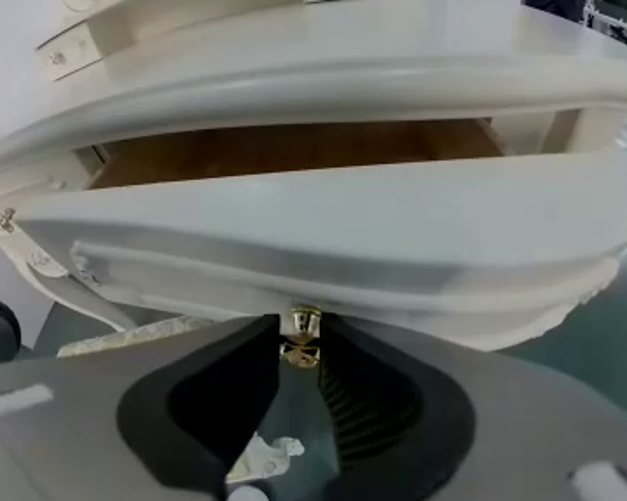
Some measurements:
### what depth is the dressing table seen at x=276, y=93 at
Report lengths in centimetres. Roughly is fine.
11

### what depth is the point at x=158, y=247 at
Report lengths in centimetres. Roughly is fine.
12

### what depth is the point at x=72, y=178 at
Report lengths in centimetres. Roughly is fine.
20

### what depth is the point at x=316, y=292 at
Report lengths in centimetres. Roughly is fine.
11

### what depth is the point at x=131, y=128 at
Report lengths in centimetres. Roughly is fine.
13

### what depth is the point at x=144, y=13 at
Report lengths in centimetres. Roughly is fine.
32

